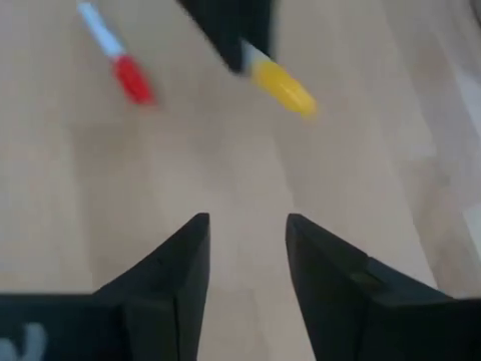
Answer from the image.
> How long is the yellow cap at its longest point? Reply in plain English.
Physically, the yellow cap is about 3.6 cm in length.
> Tell me how wide the yellow cap is. Reply in plain English.
The yellow cap measures 1.1 cm across.
